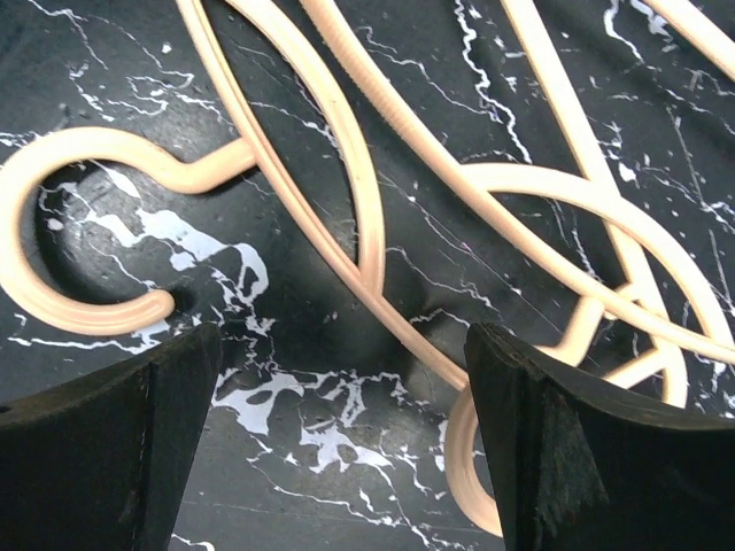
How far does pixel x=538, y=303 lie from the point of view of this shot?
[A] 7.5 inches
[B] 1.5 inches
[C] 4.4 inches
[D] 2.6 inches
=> [A] 7.5 inches
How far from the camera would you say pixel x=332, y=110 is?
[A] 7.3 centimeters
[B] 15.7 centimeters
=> [B] 15.7 centimeters
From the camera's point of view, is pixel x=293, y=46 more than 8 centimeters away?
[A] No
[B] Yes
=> [B] Yes
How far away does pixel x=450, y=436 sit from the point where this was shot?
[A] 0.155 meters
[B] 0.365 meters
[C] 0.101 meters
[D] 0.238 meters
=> [A] 0.155 meters
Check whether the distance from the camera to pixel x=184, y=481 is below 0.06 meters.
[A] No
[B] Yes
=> [A] No
